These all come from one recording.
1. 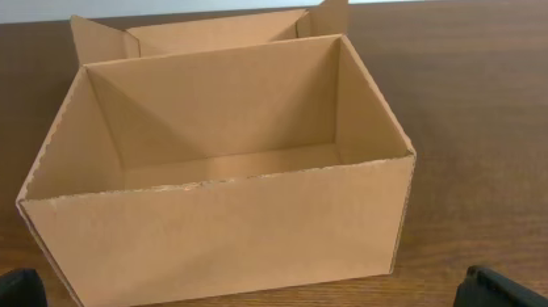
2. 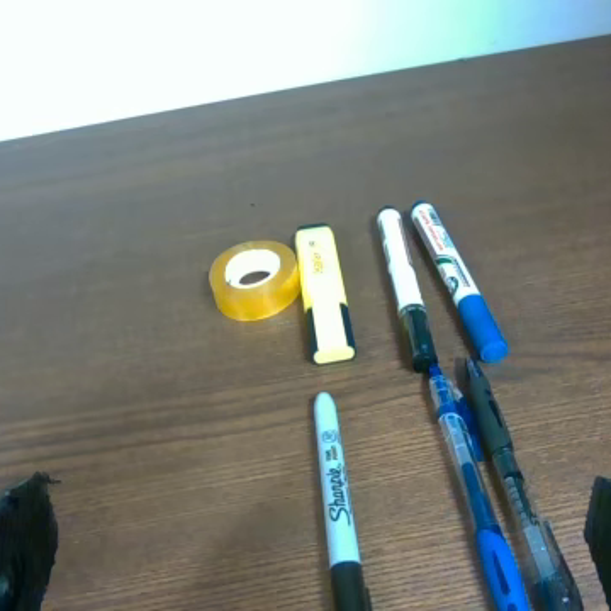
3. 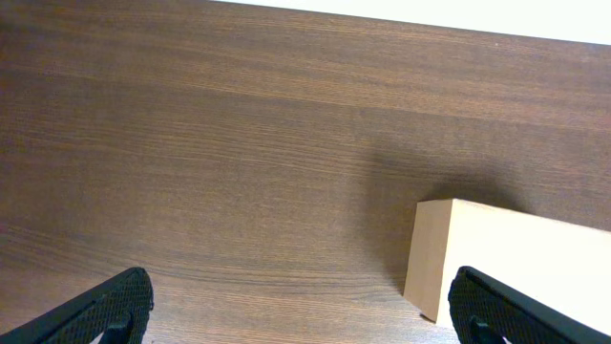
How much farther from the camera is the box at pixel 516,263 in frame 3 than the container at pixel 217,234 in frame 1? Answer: 108 millimeters
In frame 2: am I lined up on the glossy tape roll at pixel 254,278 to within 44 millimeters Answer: no
